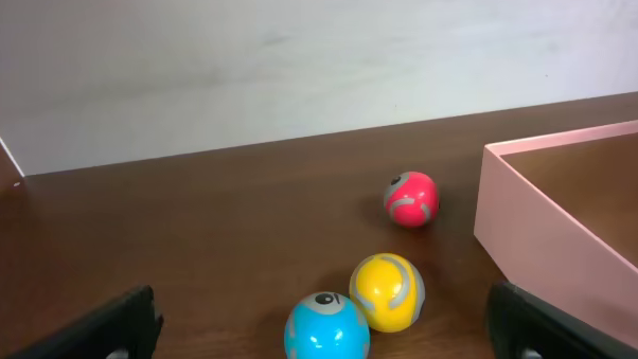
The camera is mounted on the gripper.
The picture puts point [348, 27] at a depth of 0.541 m.
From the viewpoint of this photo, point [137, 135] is 0.614 m away.
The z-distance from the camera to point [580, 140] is 0.299 m.
